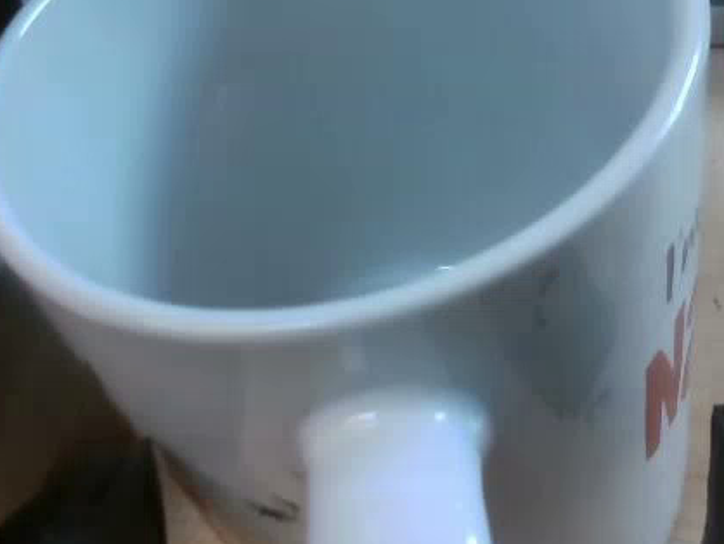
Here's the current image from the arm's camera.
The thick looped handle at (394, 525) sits 93 millimeters from the camera.
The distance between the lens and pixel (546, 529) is 130 millimeters.
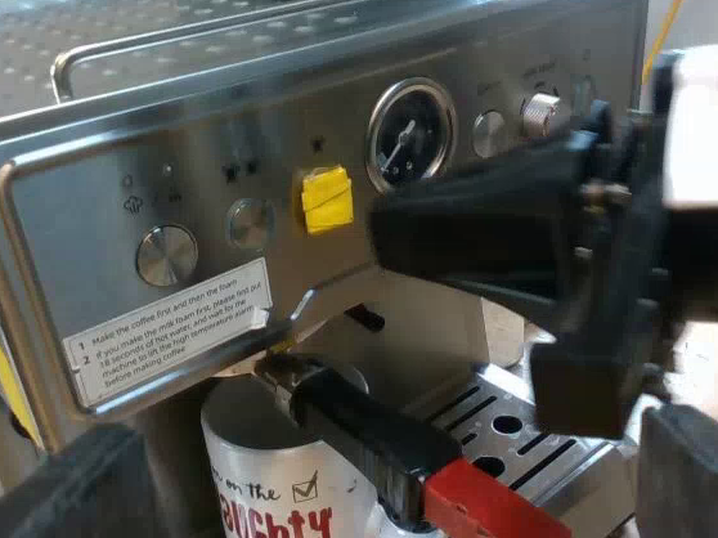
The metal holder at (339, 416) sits 283 millimeters from the camera.
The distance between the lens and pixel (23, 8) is 377 millimeters.
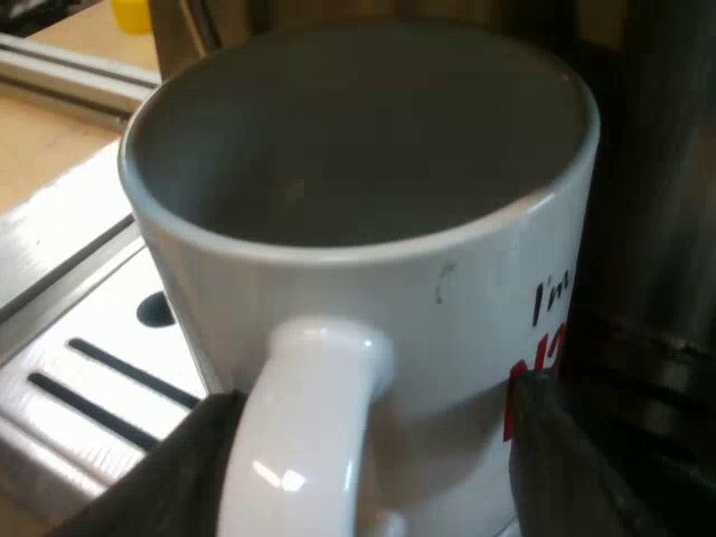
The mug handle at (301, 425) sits 91 millimeters from the camera.
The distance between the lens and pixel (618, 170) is 172 millimeters.
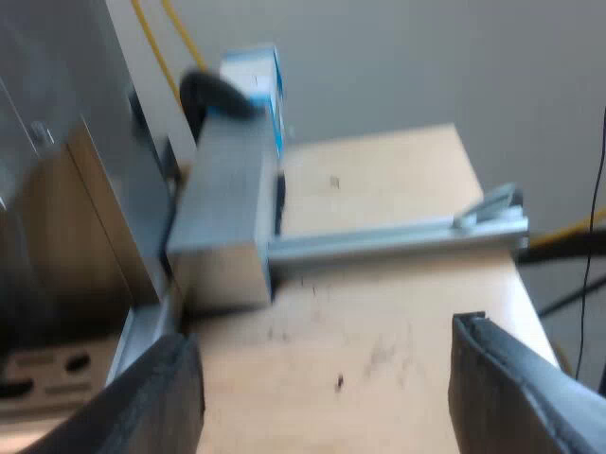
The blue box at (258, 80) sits 746 millimeters from the camera.
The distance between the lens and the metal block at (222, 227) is 503 millimeters.
